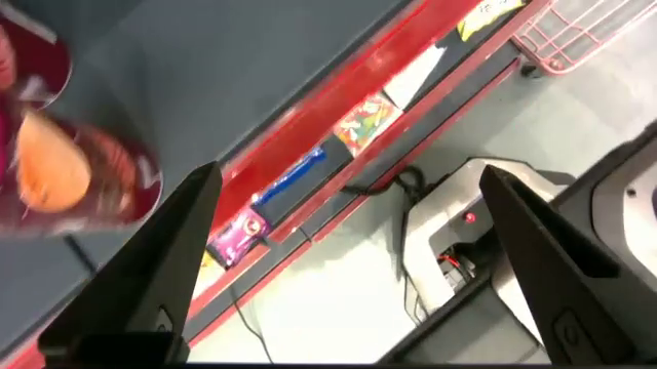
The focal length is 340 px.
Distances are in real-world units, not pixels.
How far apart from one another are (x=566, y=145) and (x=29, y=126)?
1406mm

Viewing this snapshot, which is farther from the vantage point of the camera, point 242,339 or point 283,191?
point 242,339

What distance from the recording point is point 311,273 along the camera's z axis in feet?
3.868

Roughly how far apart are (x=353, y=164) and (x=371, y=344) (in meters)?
0.769

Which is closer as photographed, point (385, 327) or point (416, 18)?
point (416, 18)

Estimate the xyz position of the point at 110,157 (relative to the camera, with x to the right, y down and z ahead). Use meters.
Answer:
(-0.125, -0.018, 0.195)

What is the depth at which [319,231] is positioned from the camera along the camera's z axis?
112.0 centimetres

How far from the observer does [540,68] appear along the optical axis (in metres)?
1.126

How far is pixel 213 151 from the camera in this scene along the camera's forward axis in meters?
0.240

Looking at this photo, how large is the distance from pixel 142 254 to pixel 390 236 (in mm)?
1128

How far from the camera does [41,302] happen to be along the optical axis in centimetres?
24.7

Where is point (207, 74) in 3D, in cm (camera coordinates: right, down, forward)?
(-8.6, -8.5, 24.7)

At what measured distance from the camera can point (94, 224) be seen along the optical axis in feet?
0.634

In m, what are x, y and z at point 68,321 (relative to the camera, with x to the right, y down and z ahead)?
(-0.049, 0.026, 0.064)

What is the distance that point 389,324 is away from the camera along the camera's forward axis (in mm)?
1148

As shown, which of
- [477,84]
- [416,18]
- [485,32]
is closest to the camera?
[416,18]

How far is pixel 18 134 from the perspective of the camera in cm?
14.3

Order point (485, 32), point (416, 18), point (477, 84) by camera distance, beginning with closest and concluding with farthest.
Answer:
point (416, 18) < point (485, 32) < point (477, 84)

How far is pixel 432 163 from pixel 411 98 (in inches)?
22.19

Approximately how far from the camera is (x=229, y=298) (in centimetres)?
113.4

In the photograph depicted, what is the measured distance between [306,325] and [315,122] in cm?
105.0

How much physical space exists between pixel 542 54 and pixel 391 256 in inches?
34.00

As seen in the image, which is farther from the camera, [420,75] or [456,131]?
[456,131]
